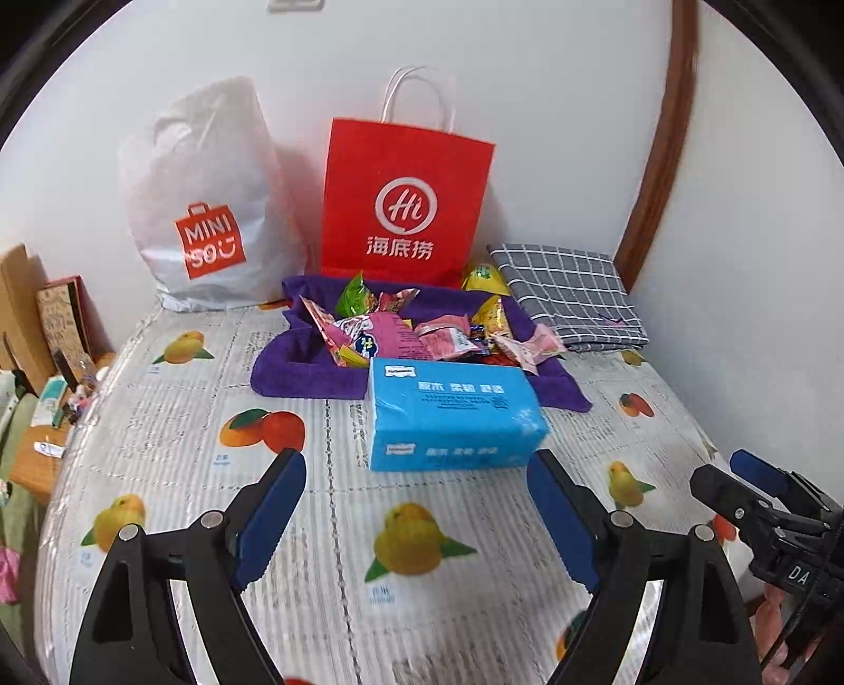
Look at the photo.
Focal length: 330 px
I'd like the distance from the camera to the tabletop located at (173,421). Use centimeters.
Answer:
25.2 cm
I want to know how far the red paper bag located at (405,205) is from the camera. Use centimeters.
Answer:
40.8 cm
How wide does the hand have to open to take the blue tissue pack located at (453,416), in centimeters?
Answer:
9.7 cm
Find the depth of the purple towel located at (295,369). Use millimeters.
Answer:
299 mm
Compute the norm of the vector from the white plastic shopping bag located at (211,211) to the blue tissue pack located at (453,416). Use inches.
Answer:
14.5 in
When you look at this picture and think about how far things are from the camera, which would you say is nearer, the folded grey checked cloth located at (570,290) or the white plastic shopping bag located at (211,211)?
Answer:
the white plastic shopping bag
